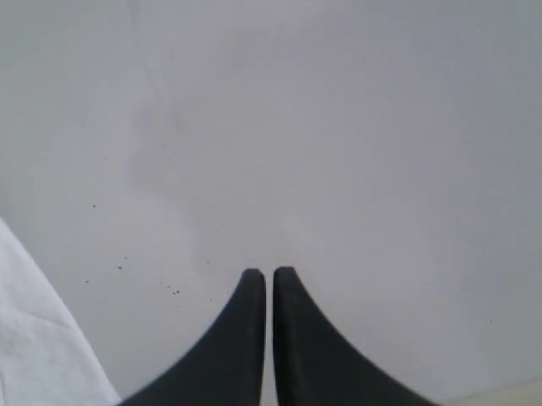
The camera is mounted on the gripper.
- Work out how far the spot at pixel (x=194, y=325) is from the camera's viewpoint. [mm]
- ~796 millimetres.
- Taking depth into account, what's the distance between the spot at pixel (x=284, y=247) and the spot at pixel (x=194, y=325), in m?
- ~0.24 metres.
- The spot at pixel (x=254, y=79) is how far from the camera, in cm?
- ~73 centimetres.
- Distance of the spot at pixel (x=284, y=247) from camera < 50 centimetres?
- No.
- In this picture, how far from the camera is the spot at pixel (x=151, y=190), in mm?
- ~808 millimetres.
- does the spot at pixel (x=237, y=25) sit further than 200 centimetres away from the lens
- No.
